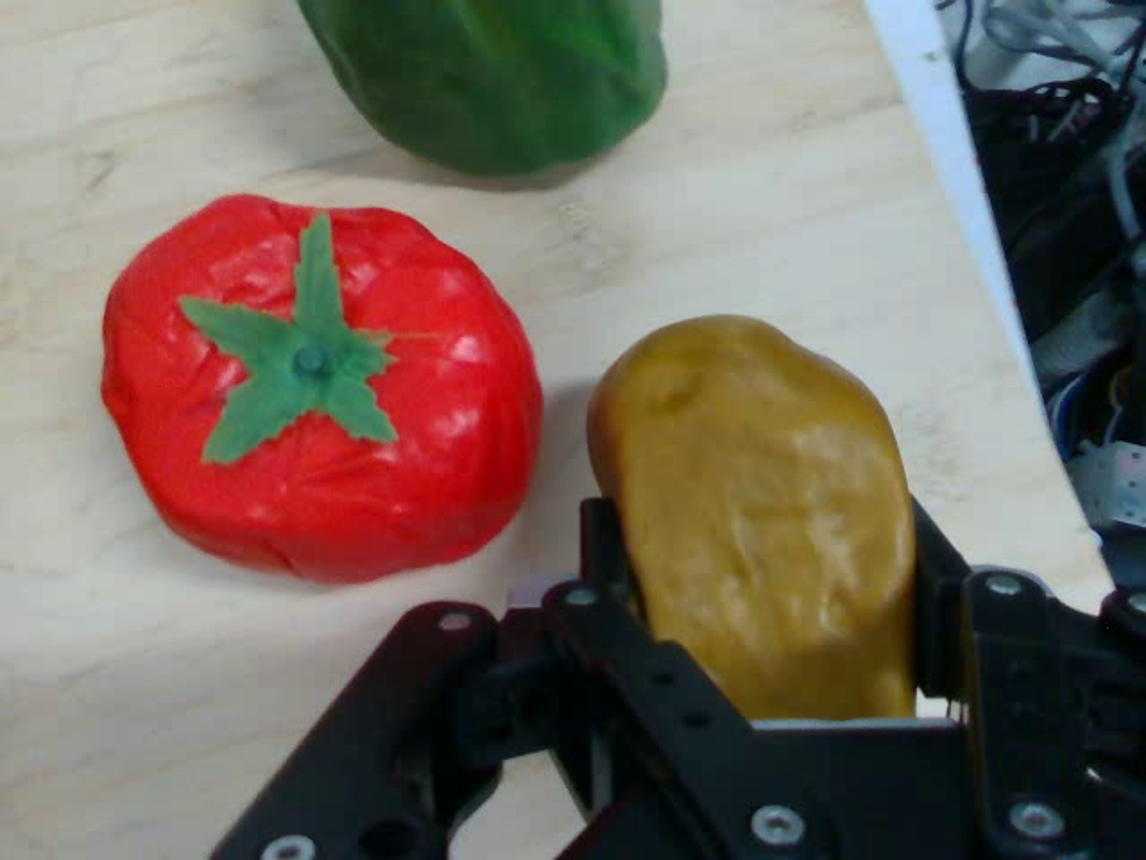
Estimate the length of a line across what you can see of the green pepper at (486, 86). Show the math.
Actual span ≈ 7.2 cm
Edges: (342, 86), (663, 86)
Span in pixels = 663 - 342 = 321 px
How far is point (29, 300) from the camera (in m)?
0.243
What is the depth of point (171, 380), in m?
0.176
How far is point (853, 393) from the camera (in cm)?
17.9
